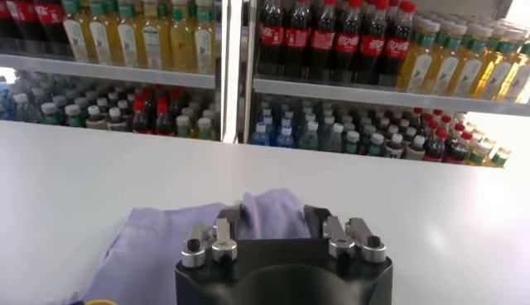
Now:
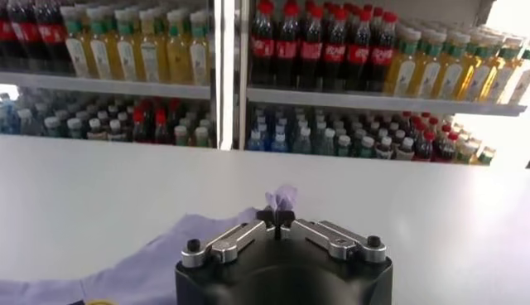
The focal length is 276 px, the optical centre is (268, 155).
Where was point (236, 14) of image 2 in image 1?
[244, 1]
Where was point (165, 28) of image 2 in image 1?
[168, 12]
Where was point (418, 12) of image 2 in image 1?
[435, 4]
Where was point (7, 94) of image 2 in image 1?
[3, 78]
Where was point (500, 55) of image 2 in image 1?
[522, 51]
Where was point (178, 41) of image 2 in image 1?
[182, 25]
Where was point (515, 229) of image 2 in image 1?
out of view
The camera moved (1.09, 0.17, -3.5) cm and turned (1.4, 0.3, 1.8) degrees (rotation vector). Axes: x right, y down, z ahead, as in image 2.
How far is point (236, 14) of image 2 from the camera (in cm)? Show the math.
Match in image 1: (244, 1)
Lens distortion: small
With the camera's turn undone = (244, 1) rotated by (-1.4, -0.3, -1.8) degrees = (238, 10)
Shift in y = 10 − 14 = -4 px, too small to triangulate
Depth by eye ≈ 67.7 cm
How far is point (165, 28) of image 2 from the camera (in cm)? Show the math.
Match in image 1: (168, 12)
Lens distortion: small
With the camera's turn undone = (168, 12) rotated by (-1.4, -0.3, -1.8) degrees = (163, 23)
Shift in y = 23 − 28 = -5 px, too small to triangulate
Depth by eye ≈ 81.6 cm
